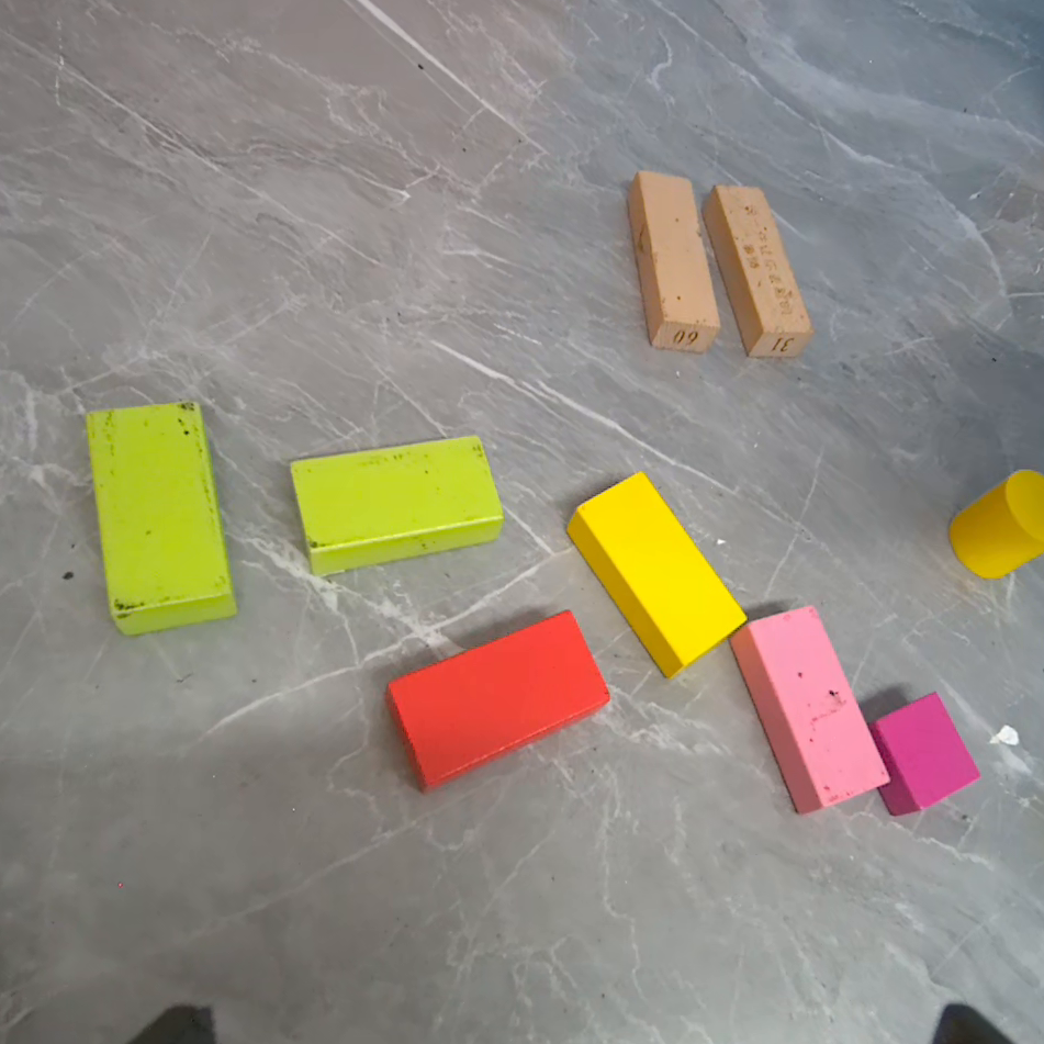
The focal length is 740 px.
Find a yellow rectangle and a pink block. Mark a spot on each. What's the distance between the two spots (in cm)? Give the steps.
Yellow rectangle: at (661, 582), depth ≈ 24.5 cm
Pink block: at (815, 729), depth ≈ 24.0 cm
Gap across the image ≈ 6.7 cm
Depth gap = 24.5 - 24.0 = 0.5 cm
Straight-line distance = √(gap across the image² + depth gap²) = √(6.7² + 0.5²) = 6.7 cm
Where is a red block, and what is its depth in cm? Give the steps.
Pixel: (507, 692)
Opposite edges: (405, 738), (589, 652)
Apparent size = √((589 - 405)² + (738 - 652)²) = 203 px
Actual size ≈ 6.0 cm
Depth = focal length × actual size / apparent size = 740 × 6.0 / 203 = 21.9 cm
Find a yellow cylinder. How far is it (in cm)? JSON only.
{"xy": [1020, 518], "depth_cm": 27.7}
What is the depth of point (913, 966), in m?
0.237
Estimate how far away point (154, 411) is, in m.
0.217
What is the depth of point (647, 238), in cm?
30.1
